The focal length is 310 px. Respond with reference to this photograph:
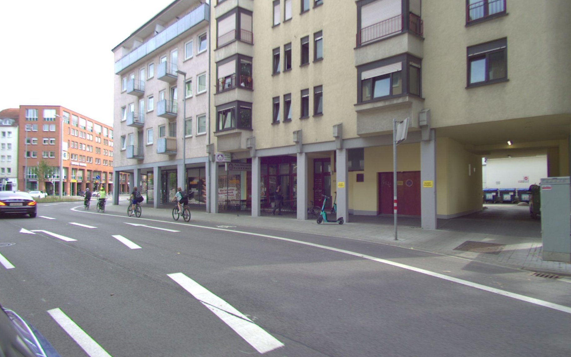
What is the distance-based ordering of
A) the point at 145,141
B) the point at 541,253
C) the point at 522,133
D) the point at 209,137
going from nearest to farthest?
the point at 541,253 → the point at 522,133 → the point at 209,137 → the point at 145,141

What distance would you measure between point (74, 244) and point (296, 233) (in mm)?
7182

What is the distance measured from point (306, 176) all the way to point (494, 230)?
802cm

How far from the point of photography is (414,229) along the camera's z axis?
1203 cm

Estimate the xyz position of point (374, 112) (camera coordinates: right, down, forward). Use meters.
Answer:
(3.52, -2.55, 12.50)

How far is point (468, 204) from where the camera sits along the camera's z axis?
643 inches

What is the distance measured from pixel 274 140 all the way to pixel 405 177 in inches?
271

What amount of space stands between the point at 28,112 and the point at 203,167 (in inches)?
3149

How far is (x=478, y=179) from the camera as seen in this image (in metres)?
18.6

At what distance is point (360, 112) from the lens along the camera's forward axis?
12.8 m

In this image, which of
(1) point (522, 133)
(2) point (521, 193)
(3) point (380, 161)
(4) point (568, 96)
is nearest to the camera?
(4) point (568, 96)

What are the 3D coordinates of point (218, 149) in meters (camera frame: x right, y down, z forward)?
(-4.12, -1.72, 18.95)

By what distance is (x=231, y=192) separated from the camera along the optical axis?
23931mm

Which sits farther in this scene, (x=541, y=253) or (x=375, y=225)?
(x=375, y=225)

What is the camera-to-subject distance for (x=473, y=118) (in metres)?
10.9

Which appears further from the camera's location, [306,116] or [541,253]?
[306,116]

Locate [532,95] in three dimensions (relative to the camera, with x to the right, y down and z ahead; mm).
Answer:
(7695, -2518, 9861)

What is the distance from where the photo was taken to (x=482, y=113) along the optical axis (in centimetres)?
1073

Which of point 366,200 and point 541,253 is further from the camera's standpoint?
point 366,200

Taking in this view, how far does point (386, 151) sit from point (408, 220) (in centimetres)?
347

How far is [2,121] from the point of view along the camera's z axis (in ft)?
258

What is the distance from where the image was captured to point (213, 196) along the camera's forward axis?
2036cm

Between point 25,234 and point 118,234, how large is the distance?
3064 millimetres
